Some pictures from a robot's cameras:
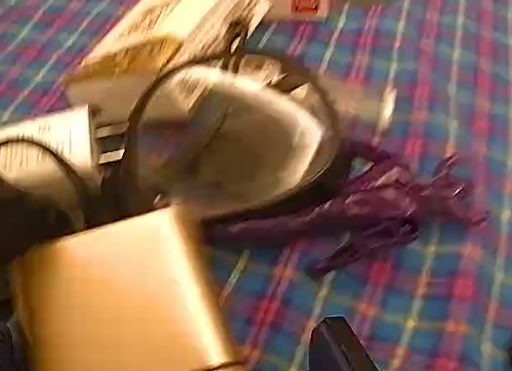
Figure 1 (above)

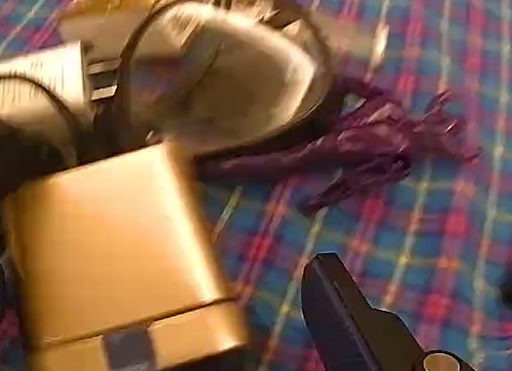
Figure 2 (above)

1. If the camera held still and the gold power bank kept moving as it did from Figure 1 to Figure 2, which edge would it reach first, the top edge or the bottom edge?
The top edge.
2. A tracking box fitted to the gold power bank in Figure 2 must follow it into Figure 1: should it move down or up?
Down.
